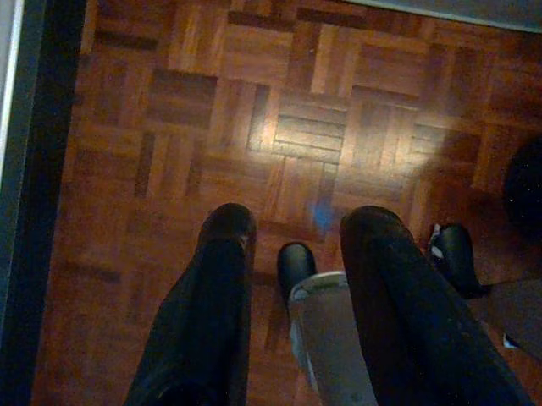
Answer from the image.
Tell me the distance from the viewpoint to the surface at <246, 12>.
612 mm.

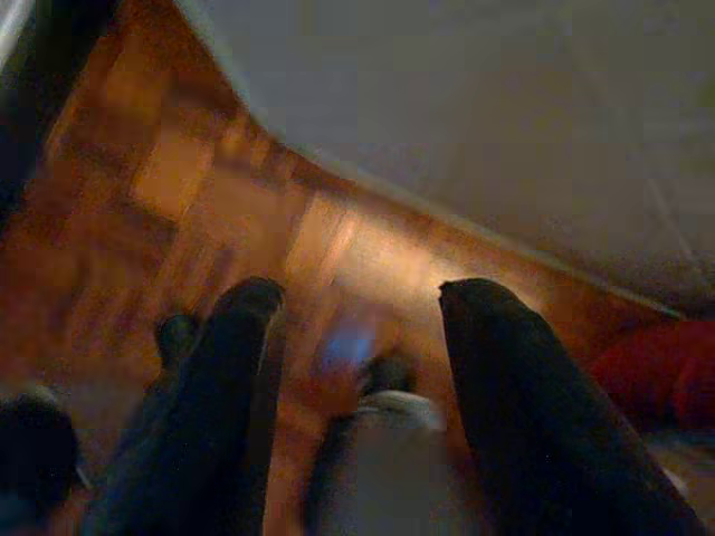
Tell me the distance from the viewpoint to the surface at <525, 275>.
633 mm.

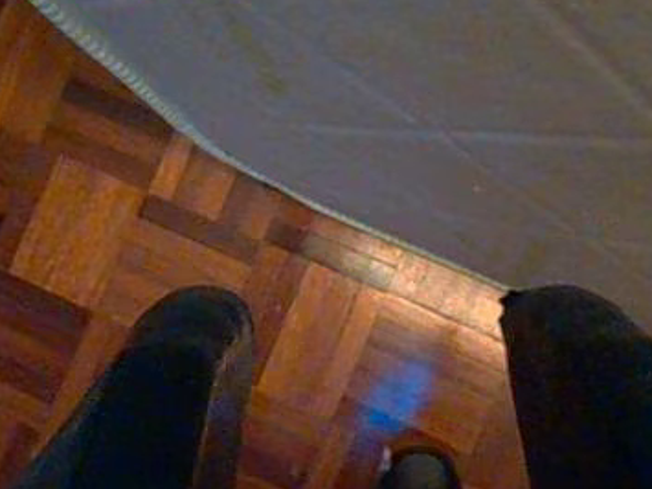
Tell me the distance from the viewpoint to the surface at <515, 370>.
111 mm.

